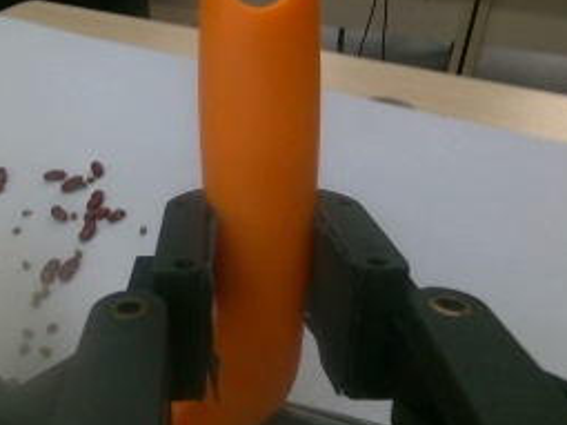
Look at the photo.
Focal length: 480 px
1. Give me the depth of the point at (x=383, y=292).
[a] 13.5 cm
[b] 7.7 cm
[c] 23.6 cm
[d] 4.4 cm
[b] 7.7 cm
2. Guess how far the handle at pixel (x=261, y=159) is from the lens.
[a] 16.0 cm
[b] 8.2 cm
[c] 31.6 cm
[b] 8.2 cm
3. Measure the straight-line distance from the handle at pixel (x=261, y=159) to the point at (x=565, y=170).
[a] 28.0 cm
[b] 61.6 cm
[a] 28.0 cm
